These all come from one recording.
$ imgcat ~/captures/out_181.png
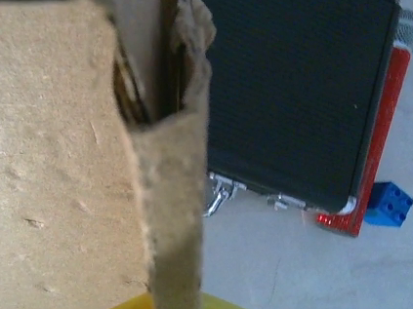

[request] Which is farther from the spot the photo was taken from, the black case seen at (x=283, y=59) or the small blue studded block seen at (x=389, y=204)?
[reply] The small blue studded block
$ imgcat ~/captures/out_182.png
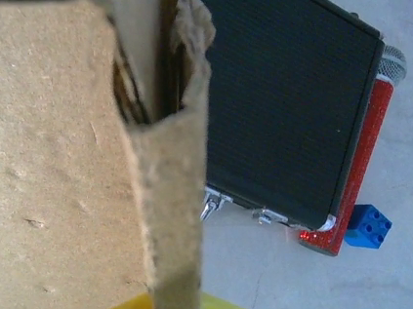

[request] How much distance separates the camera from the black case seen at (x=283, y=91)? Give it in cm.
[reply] Around 33 cm
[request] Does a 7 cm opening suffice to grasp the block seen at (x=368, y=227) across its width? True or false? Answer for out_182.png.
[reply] True
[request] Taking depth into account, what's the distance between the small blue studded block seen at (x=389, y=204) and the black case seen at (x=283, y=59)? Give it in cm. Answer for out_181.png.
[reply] Around 17 cm
